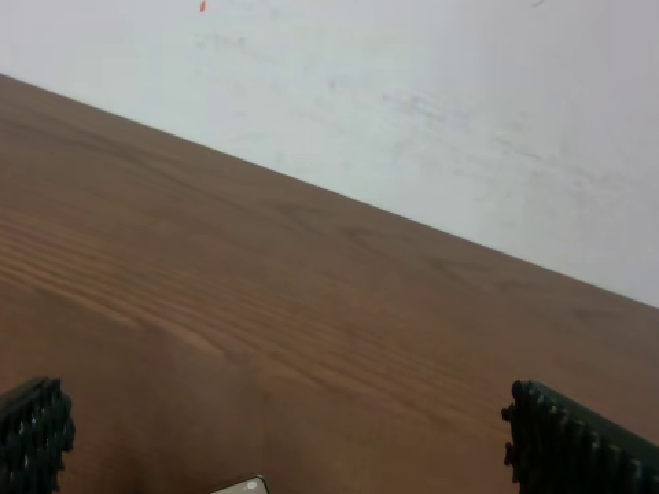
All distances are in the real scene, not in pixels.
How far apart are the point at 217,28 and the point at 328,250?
0.302 m

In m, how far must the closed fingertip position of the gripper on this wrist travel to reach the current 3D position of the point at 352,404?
0.237

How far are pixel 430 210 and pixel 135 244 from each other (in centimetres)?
40.4

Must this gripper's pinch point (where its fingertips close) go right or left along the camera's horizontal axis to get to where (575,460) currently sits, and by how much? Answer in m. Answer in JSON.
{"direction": "right", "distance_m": 0.049}

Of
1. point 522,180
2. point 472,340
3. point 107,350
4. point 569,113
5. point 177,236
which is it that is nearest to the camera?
point 107,350

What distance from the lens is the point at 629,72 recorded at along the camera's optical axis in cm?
54.1

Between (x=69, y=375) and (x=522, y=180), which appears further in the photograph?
(x=522, y=180)

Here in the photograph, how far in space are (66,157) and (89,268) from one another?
186 mm

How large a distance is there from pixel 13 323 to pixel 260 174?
1.185ft

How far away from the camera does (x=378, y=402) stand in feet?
1.078

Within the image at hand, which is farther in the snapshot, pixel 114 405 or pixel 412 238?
pixel 412 238

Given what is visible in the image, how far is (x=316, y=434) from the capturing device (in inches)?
11.24

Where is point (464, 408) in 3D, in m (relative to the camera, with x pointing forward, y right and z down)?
(0.358, 0.106, 0.127)

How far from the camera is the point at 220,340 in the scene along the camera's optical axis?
1.050ft

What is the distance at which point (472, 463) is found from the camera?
0.315 m

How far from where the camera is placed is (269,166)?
23.88 inches

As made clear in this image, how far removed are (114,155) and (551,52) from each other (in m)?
0.515

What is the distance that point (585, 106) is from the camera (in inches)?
22.07

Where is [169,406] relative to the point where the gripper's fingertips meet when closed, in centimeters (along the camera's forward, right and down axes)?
(16.6, -8.9, 6.2)

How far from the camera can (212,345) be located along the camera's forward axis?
0.315 meters

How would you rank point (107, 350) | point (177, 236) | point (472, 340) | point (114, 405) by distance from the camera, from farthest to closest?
1. point (472, 340)
2. point (177, 236)
3. point (107, 350)
4. point (114, 405)

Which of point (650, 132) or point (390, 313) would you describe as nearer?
point (390, 313)

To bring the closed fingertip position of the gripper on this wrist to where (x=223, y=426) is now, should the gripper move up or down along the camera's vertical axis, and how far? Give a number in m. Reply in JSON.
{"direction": "down", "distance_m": 0.074}

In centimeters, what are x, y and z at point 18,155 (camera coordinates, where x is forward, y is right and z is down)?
(41.8, -30.8, -9.0)

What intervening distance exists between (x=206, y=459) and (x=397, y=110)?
460 millimetres

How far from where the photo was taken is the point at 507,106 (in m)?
0.562

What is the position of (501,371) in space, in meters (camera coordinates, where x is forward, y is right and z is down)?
(0.419, 0.157, 0.114)
